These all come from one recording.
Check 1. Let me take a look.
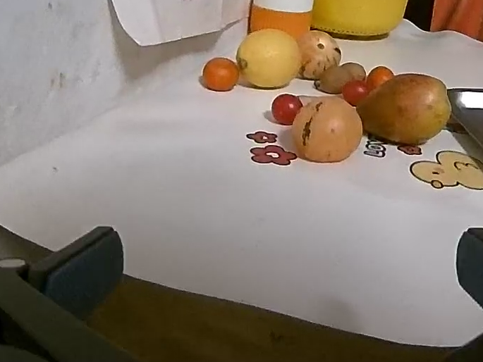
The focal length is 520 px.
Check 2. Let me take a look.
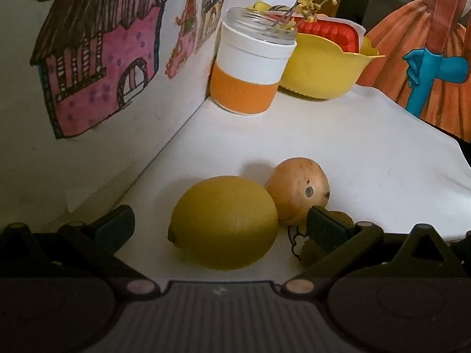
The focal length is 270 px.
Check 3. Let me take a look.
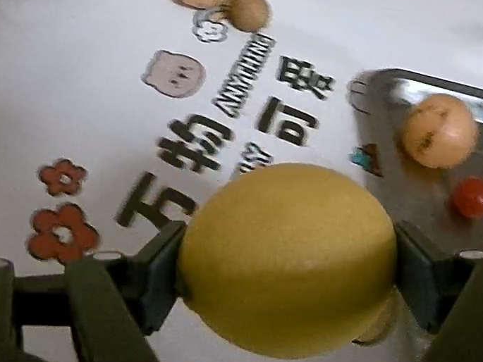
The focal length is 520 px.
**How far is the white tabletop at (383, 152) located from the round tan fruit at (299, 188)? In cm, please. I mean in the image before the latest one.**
21.9

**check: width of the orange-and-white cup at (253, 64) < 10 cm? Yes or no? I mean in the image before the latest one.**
Yes.

